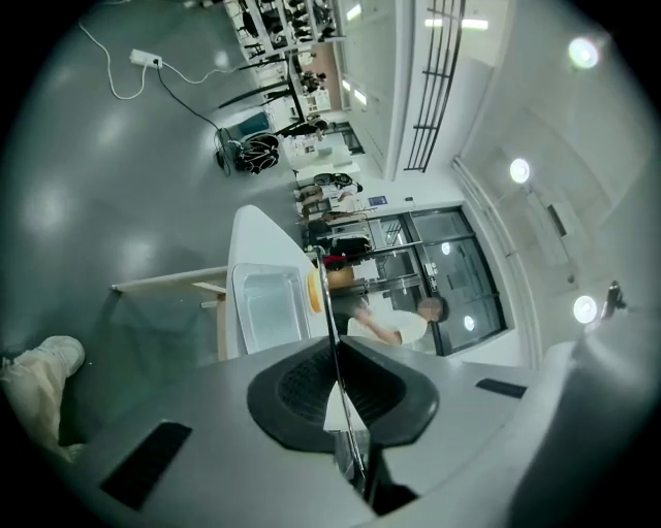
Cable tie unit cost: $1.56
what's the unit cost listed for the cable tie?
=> $1.56
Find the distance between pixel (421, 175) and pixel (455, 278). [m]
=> 2.8
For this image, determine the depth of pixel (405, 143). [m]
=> 2.7
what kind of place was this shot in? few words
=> large indoor workspace or lab
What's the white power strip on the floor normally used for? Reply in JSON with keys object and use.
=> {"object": "power strip", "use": "supplying mains power to several plugged-in devices"}
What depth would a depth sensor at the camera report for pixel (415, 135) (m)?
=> 2.6
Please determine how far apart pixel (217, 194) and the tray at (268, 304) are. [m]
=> 1.2
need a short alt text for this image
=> Sideways fisheye view of a busy indoor workspace
